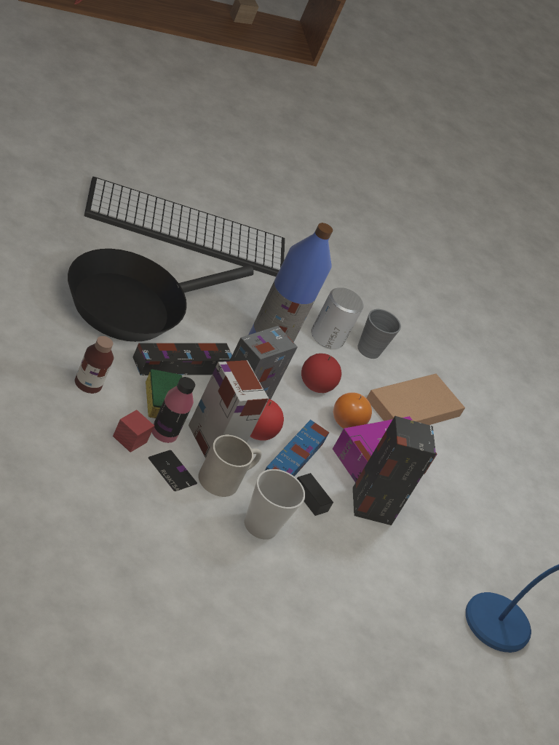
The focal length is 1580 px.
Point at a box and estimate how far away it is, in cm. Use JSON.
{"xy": [394, 470], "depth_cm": 282.3}
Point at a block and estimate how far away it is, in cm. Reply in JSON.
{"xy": [133, 431], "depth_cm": 278.7}
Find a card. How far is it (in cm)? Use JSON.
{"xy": [172, 470], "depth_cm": 281.7}
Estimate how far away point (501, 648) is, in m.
2.78
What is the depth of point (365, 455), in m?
2.94
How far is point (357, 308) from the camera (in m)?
3.17
